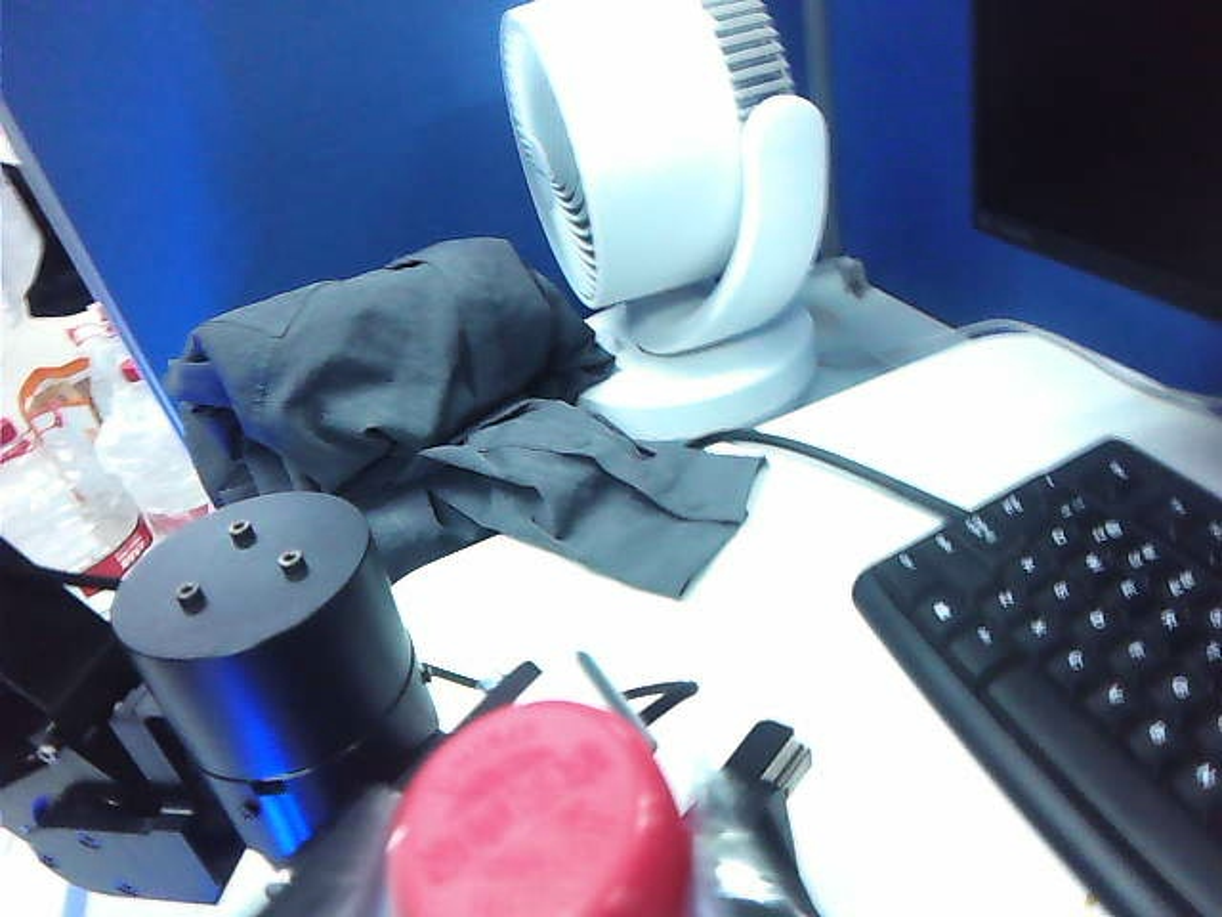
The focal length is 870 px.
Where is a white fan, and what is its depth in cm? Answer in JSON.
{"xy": [669, 191], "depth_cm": 50.5}
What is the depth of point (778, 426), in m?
0.534
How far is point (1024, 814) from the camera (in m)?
0.312
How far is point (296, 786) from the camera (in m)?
0.196
